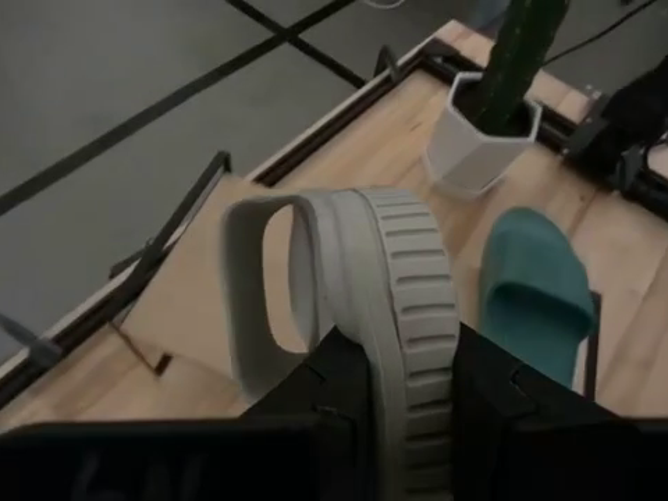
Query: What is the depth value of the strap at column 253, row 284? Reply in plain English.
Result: The z-distance from the camera to the strap at column 253, row 284 is 7.0 inches.
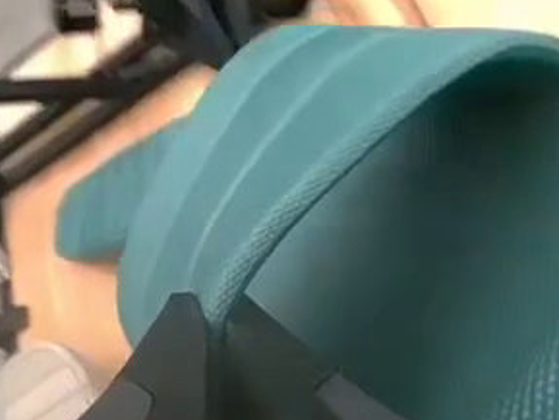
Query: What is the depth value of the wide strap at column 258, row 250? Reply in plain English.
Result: The z-distance from the camera to the wide strap at column 258, row 250 is 3.8 inches.
